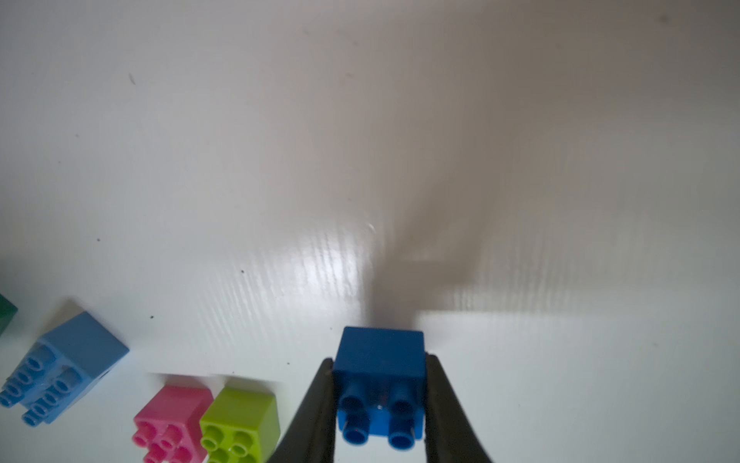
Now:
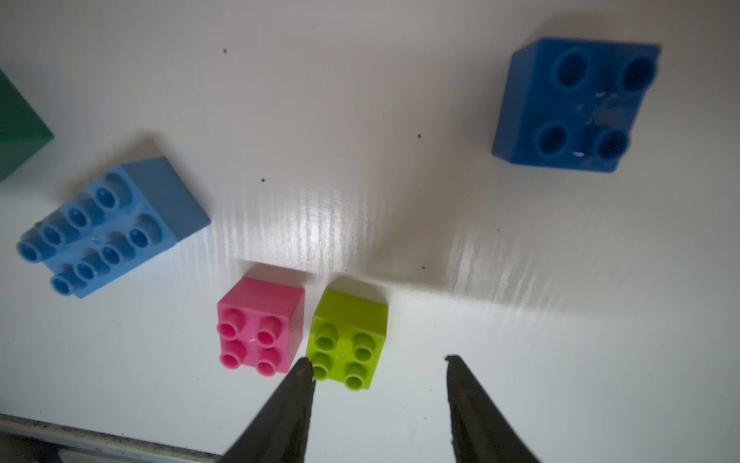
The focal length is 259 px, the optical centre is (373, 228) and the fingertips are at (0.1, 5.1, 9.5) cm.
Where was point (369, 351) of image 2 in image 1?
[242, 447]
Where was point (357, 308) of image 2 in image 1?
[239, 406]
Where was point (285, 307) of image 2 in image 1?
[185, 413]
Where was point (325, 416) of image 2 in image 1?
out of view
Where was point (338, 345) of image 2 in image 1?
[223, 443]
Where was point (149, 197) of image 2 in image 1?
[66, 352]
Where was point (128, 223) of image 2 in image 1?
[56, 374]
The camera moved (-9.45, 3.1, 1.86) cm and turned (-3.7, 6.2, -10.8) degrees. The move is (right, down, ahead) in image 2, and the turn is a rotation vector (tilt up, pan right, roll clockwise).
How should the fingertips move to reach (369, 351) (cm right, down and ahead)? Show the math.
Same point in image 1: (242, 447)
Lens distortion: small
Corrected for the turn = (242, 447) rotated by (3.7, -6.2, 10.8) degrees = (173, 403)
Disparity in x = 173 - 369 = -196 px
Pixels from centre = 173 - 373 = -200 px
Depth = (focal length × move right - pixels from centre × move ahead) / disparity = (259 × (-9.45) - (-200) × 1.86) / (-196) = (-2447.55 - (-372)) / (-196) = -2075.55 / (-196) = 10.6 cm
Right of the camera ≈ -0.2 cm
Down from the camera ≈ 4.7 cm
Offset = (right, down, depth) - fingertips = (-0.2, 4.7, 10.6) - (0.1, 5.1, 9.5) = (-0.3, -0.4, 1.1) cm
Would closing now pinch that exact spot? maybe
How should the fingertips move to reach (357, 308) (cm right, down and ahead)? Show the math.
Same point in image 1: (239, 406)
Lens distortion: small
Corrected for the turn = (239, 406) rotated by (3.7, -6.2, 10.8) degrees = (176, 363)
Disparity in x = 176 - 357 = -181 px
Pixels from centre = 176 - 373 = -197 px
Depth = (focal length × move right - pixels from centre × move ahead) / disparity = (259 × (-9.45) - (-197) × 1.86) / (-181) = (-2447.55 - (-366.42)) / (-181) = -2081.13 / (-181) = 11.5 cm
Right of the camera ≈ -0.7 cm
Down from the camera ≈ 3.3 cm
Offset = (right, down, depth) - fingertips = (-0.7, 3.3, 11.5) - (0.1, 5.1, 9.5) = (-0.8, -1.8, 2.0) cm
Would closing now pinch that exact spot? no
